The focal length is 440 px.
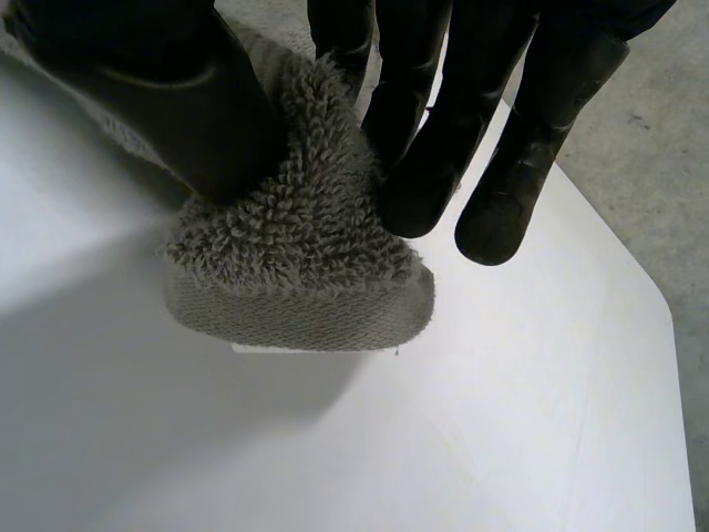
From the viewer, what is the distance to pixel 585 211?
22.52 inches

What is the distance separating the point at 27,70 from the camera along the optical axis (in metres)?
0.167

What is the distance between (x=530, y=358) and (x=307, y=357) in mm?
175

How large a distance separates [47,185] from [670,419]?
19.96 inches

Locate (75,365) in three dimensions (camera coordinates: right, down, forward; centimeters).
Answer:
(-8.1, 3.0, 12.7)

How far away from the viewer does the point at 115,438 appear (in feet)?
0.409

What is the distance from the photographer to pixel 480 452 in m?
0.212

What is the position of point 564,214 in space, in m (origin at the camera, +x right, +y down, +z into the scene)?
(0.246, -0.055, 0.500)

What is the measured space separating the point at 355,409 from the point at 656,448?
31.3cm

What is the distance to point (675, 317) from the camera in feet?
2.040

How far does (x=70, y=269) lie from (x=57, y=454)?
5.6 centimetres

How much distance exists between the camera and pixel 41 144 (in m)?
0.155

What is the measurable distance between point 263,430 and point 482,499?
115 millimetres

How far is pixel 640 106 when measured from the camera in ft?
1.809

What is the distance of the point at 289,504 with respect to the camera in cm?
14.4

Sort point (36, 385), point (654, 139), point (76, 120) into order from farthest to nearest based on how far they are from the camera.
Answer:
point (654, 139)
point (76, 120)
point (36, 385)

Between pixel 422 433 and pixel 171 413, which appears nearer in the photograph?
pixel 171 413

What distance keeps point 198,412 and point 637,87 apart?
2.091ft

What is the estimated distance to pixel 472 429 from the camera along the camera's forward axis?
0.217 meters

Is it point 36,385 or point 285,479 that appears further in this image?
point 285,479

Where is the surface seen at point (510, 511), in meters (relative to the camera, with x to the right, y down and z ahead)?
(0.076, 0.119, 0.207)

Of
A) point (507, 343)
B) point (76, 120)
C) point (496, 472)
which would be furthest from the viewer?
point (507, 343)

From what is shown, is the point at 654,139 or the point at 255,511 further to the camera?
the point at 654,139
